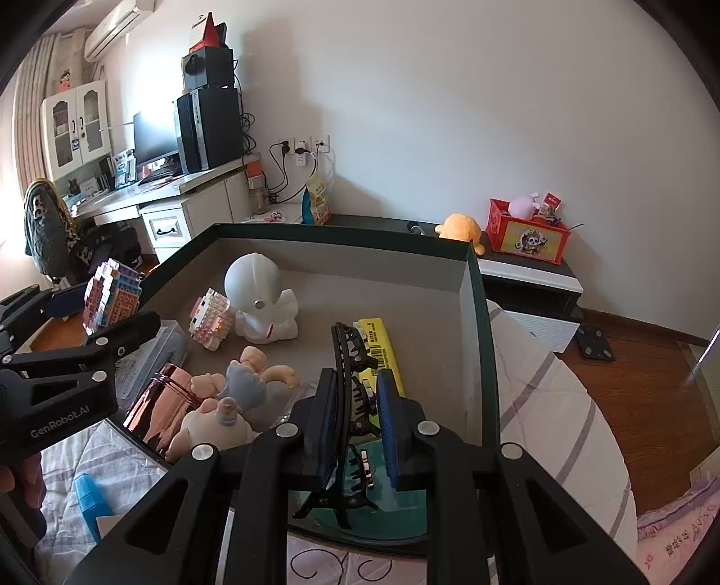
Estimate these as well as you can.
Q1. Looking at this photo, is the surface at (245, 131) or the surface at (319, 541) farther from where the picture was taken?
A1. The surface at (245, 131).

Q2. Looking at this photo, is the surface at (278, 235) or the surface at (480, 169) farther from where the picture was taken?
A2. The surface at (480, 169).

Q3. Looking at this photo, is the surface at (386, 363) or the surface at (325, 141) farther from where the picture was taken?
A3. The surface at (325, 141).

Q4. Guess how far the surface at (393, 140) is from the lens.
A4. Roughly 101.4 cm.

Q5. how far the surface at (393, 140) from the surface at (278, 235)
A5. Roughly 100.5 cm.

